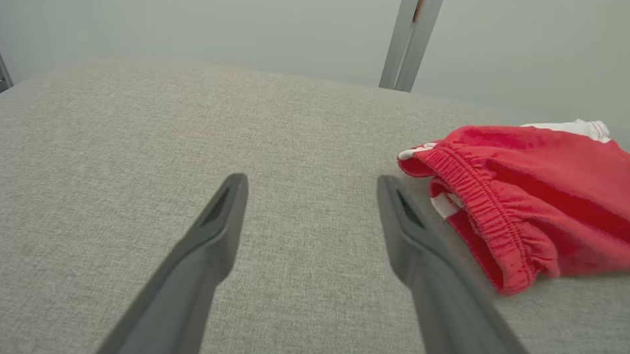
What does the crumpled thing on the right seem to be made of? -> It seems to be made of soft fabric.
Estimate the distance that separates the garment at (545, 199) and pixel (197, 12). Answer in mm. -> About 723 mm.
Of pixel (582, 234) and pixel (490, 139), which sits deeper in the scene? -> Pixel (490, 139).
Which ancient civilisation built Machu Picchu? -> Machu Picchu was built by the Inca.
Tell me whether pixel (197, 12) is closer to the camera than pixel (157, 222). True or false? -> false
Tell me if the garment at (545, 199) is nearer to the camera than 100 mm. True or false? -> false
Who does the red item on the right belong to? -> Can't tell from the photo.
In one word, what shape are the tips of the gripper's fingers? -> Rounded
